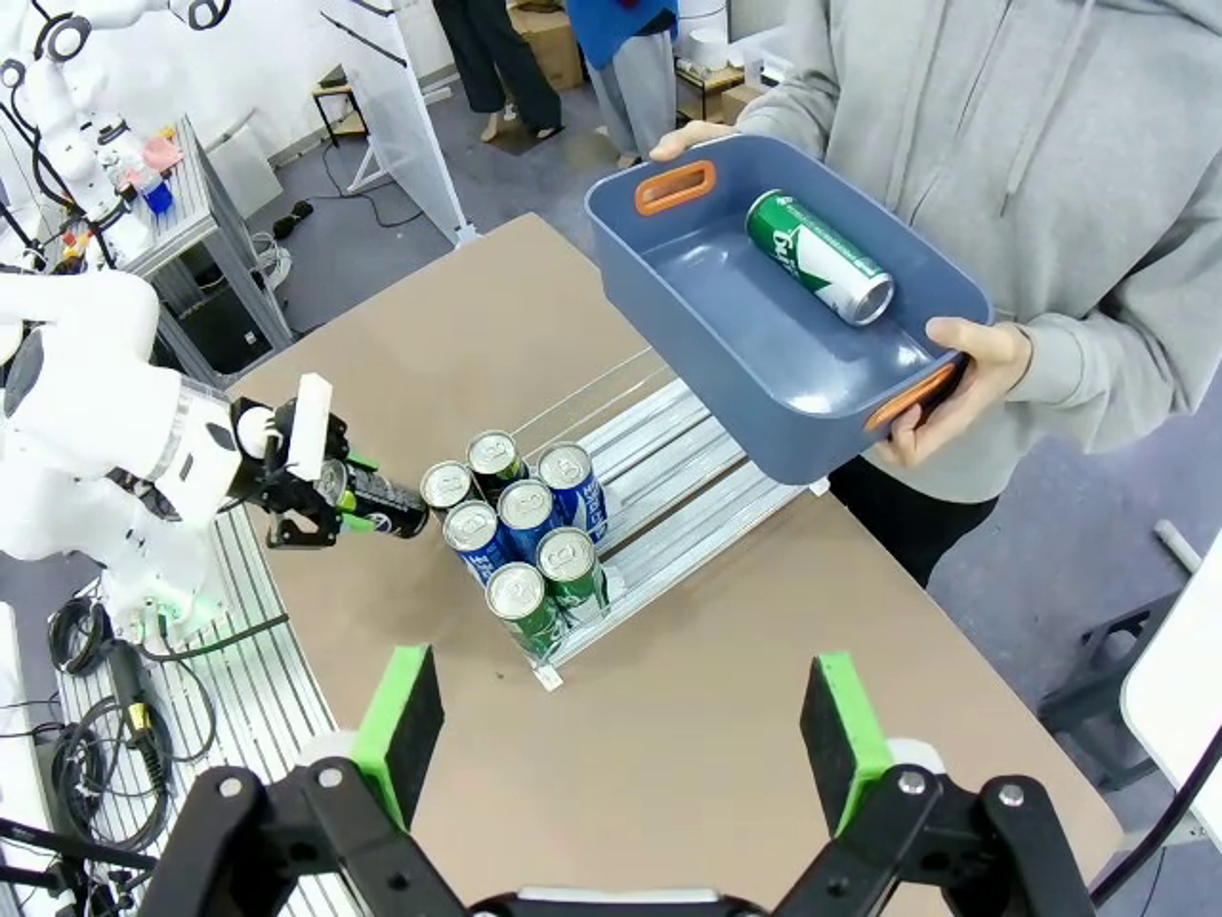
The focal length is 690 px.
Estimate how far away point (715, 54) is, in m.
2.203
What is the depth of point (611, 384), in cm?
86.1
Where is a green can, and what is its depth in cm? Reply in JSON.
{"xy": [569, 564], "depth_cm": 58.9}
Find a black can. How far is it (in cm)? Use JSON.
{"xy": [375, 505], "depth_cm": 61.8}
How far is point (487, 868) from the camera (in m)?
0.587
